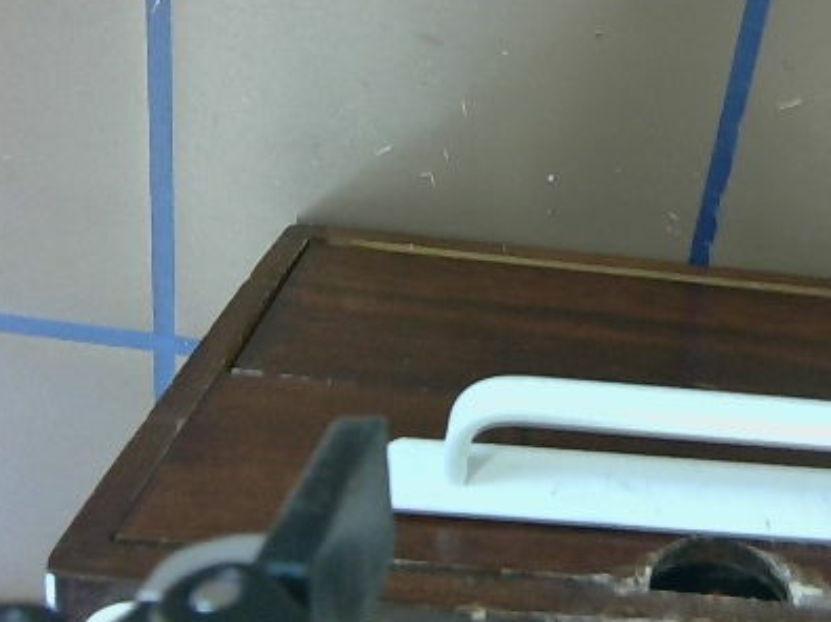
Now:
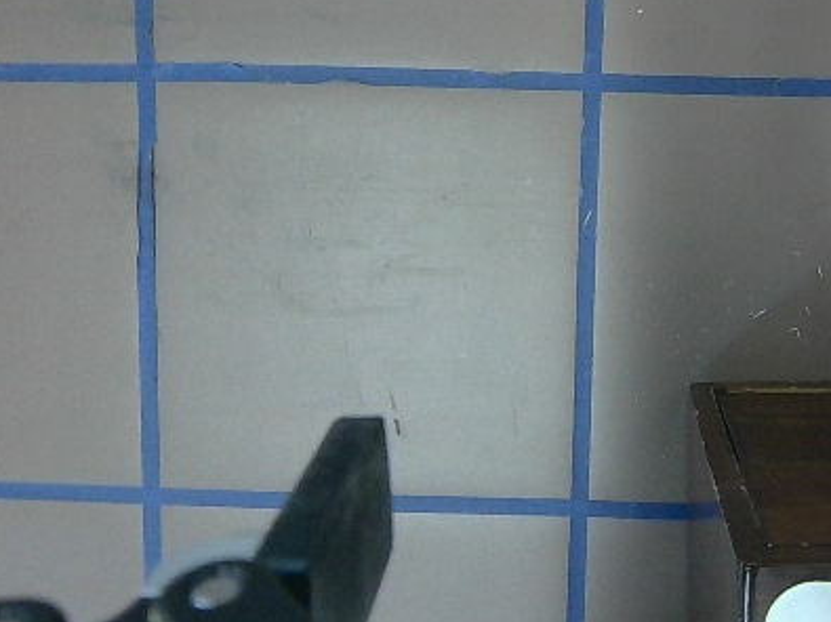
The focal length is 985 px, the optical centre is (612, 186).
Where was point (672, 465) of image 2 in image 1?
hidden
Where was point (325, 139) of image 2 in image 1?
out of view
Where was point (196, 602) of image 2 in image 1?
on the gripper
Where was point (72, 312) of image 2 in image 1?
out of view
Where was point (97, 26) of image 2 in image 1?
out of view
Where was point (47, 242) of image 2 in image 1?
out of view
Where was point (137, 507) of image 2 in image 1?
out of view
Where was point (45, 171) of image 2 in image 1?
out of view
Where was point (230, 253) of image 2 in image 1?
out of view
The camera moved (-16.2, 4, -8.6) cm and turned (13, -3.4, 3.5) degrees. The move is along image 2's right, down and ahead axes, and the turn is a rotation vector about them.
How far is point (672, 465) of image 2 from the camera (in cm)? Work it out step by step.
In image 1: hidden, so can't triangulate
Estimated depth ~ 54.1 cm
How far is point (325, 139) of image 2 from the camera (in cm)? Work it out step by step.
In image 1: out of view, so can't triangulate
Estimated depth ~ 52.8 cm
